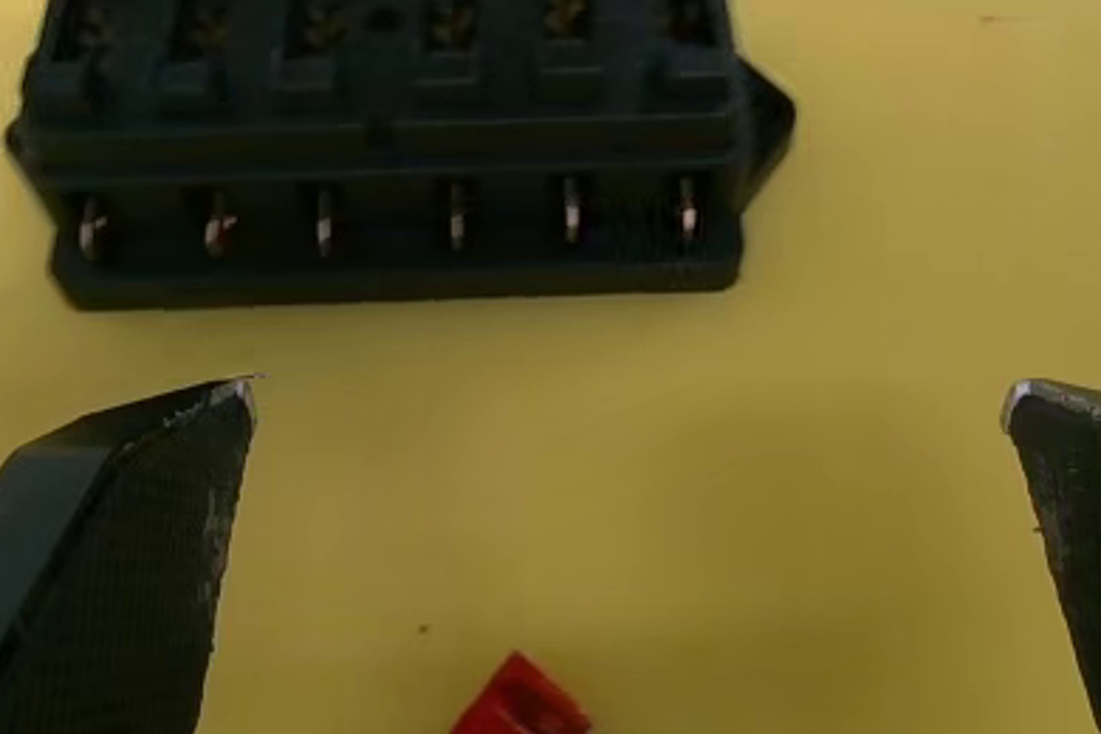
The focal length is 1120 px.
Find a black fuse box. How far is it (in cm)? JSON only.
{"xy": [320, 108], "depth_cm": 14.4}
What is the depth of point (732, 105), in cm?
14.5
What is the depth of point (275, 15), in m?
0.150
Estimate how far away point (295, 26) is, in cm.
15.1
